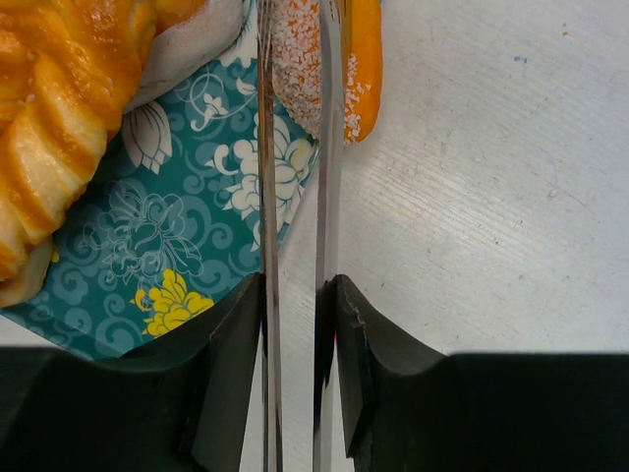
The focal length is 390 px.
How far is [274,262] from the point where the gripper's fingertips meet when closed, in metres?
0.09

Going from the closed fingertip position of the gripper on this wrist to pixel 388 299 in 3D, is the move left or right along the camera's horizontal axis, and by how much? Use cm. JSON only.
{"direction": "right", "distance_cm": 5.1}

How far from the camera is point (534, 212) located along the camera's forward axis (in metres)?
0.22

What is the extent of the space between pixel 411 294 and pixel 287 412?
0.11 metres

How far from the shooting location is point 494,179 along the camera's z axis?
0.22 m

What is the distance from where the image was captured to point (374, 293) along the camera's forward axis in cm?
23.4

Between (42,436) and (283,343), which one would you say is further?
(283,343)

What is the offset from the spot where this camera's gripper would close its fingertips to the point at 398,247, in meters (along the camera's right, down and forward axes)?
(0.056, -0.013, 0.080)

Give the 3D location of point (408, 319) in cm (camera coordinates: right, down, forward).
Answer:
(5.6, 4.6, 23.1)

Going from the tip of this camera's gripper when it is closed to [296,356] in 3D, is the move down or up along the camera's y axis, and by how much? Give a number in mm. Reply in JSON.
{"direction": "down", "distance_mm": 56}

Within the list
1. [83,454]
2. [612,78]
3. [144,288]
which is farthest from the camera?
[144,288]

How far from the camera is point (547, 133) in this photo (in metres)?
0.21

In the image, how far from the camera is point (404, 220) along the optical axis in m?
0.23

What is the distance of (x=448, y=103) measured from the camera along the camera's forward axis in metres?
0.22

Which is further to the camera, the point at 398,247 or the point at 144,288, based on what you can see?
the point at 144,288

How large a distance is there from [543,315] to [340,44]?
0.602 feet

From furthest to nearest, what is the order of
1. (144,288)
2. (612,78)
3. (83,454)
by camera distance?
(144,288) → (612,78) → (83,454)

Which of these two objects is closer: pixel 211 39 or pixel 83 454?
pixel 83 454

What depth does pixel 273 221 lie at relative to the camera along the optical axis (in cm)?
23.8

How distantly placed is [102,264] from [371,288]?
0.18 meters

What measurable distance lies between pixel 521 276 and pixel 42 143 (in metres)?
0.26

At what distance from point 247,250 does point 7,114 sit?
140 mm

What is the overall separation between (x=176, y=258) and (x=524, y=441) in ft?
0.81

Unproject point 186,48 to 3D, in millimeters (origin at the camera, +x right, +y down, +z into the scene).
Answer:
(-71, -106, 211)

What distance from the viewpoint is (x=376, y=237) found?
0.23 meters

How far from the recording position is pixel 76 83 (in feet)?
0.57

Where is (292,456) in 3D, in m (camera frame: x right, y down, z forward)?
(-0.015, 0.140, 0.248)
